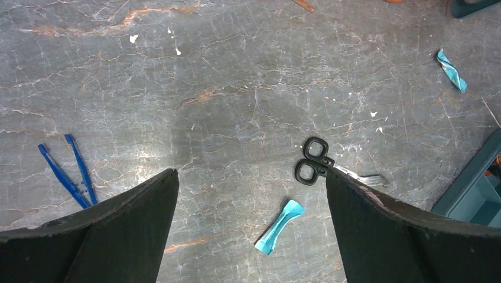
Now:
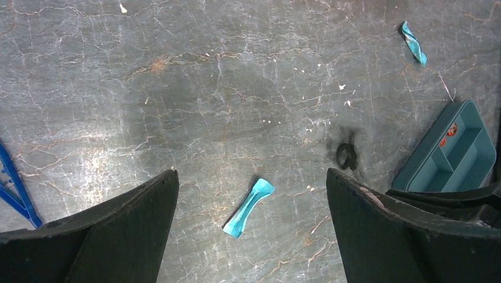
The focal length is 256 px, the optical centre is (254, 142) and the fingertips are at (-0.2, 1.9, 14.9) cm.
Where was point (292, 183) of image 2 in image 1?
[322, 205]
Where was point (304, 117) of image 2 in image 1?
[335, 143]
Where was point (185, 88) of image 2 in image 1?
[226, 116]
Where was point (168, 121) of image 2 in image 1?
[210, 144]
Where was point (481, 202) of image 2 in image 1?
out of view
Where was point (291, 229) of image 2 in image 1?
[321, 251]
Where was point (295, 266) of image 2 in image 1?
out of view
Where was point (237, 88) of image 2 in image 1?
[271, 116]
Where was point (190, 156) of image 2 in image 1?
[228, 176]
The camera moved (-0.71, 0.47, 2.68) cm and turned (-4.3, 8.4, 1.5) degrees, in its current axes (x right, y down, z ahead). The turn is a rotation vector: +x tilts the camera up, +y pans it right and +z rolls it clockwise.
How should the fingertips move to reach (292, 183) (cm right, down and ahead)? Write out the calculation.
Match in image 1: (322, 205)
Lens distortion: small
Corrected for the turn = (322, 205) rotated by (4.3, -8.4, -1.5) degrees = (284, 182)
Shift in x = 284 − 292 = -8 px, too small to triangulate
Depth by eye ≈ 32.6 cm
Right of the camera = (x − centre x) × depth / focal length = (292 − 254) × 32.6 / 256 = 4.8 cm
Down from the camera = (y − centre y) × depth / focal length = (183 − 142) × 32.6 / 256 = 5.2 cm
Offset = (right, down, depth) − fingertips = (4.8, 5.2, 32.6) − (-0.2, 1.9, 14.9) = (5.0, 3.3, 17.7) cm
Between the fingers? no
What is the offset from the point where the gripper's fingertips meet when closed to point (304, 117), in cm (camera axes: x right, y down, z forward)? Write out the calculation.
Match in image 1: (335, 143)
Lens distortion: small
Corrected for the turn = (335, 143) rotated by (4.3, -8.4, -1.5) degrees = (295, 122)
Shift in x = 295 − 304 = -9 px, too small to triangulate
Depth by eye ≈ 32.4 cm
Right of the camera = (x − centre x) × depth / focal length = (304 − 254) × 32.4 / 256 = 6.3 cm
Down from the camera = (y − centre y) × depth / focal length = (117 − 142) × 32.4 / 256 = -3.2 cm
Offset = (right, down, depth) − fingertips = (6.3, -3.2, 32.4) − (-0.2, 1.9, 14.9) = (6.5, -5.1, 17.5) cm
Between the fingers? no
